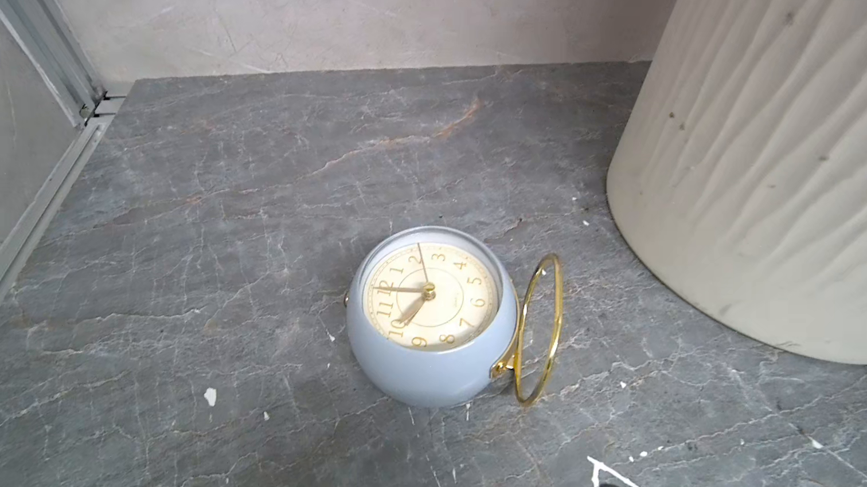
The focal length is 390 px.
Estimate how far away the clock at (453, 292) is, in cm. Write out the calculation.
Actual size ≈ 8.4 cm
Edge pixels: (453, 229), (453, 404)
Size in the image = 404 − 229 = 175 px
Depth = focal length × actual size ÷ size in the image = 390 × 8.4 ÷ 175 = 18.7 cm
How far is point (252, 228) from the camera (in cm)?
27.9
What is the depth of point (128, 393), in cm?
21.3
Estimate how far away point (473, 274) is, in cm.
19.3
